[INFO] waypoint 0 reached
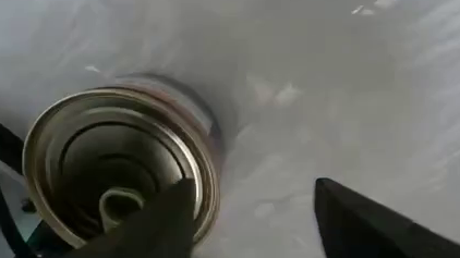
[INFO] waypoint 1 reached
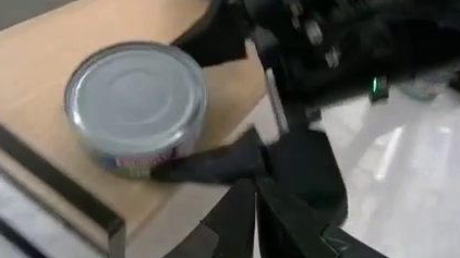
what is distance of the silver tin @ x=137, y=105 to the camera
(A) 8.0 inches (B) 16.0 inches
A
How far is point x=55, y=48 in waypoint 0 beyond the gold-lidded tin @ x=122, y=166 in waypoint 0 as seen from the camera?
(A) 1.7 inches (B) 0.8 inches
A
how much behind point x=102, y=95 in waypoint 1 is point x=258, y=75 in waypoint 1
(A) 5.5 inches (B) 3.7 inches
B
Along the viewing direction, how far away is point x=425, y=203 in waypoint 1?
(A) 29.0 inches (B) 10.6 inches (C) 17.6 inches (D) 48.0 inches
C
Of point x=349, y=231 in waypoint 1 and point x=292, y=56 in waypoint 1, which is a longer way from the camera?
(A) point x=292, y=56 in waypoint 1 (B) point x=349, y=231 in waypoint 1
B
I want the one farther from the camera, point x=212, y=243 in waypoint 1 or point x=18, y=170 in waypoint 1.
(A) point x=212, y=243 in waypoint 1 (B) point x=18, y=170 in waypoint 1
B
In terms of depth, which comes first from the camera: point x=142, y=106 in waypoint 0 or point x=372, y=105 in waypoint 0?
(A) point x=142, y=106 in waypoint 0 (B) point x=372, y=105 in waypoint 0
A
